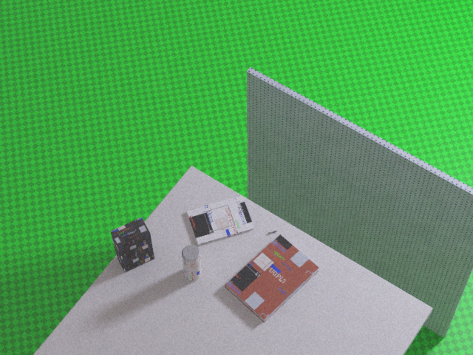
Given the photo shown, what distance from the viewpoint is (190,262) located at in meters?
3.01

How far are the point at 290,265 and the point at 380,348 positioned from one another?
0.36m

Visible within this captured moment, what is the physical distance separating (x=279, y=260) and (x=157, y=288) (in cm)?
37.2

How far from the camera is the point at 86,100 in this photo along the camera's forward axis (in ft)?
14.78

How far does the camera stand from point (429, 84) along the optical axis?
4.53m

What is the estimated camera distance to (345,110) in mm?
4461

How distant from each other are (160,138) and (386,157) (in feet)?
4.60

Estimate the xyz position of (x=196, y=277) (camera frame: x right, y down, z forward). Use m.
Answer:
(-0.116, 0.295, 3.098)

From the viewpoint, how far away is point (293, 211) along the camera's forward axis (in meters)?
3.89

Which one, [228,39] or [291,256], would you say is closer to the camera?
[291,256]

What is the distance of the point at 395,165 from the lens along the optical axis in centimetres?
324.3

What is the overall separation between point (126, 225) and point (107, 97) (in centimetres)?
158.2

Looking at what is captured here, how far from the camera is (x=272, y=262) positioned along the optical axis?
3116mm

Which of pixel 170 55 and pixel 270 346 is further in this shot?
pixel 170 55

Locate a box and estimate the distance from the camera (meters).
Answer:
(132, 244), 3.014 meters

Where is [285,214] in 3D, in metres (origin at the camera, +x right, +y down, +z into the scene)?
(0.184, 0.140, 3.949)

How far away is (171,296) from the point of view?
308.7cm

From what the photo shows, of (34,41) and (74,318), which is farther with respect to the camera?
(34,41)
